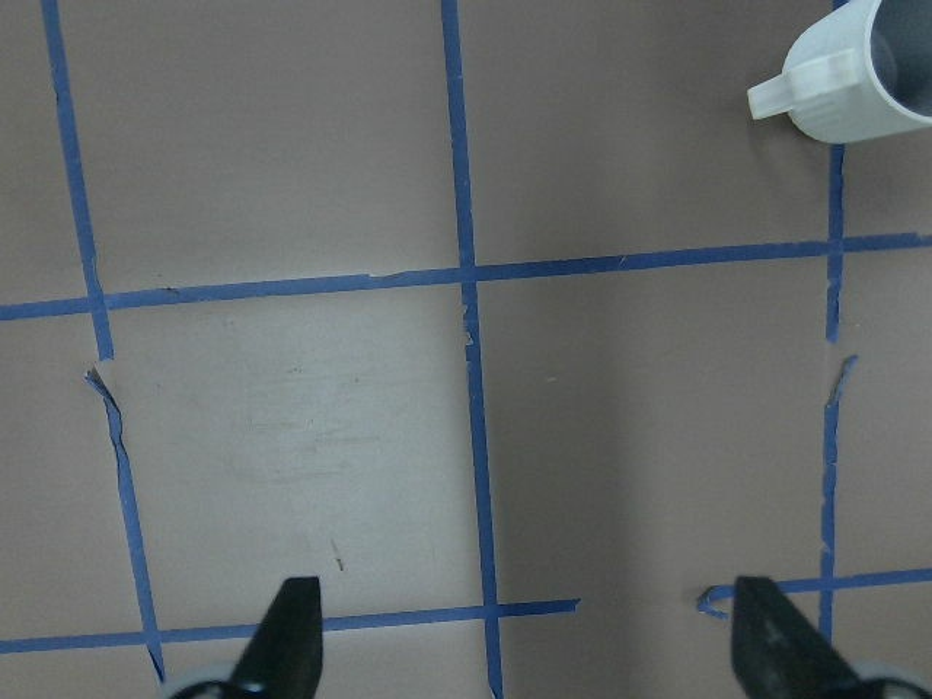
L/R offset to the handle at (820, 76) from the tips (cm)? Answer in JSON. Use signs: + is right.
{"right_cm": 16.5}
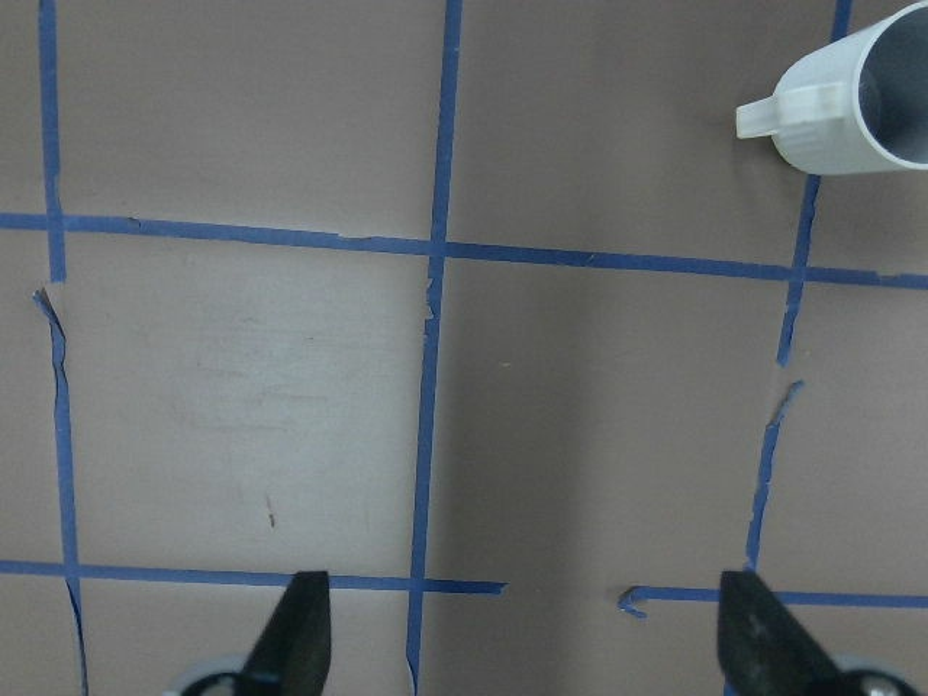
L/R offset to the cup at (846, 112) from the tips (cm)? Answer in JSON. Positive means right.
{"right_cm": 17.8}
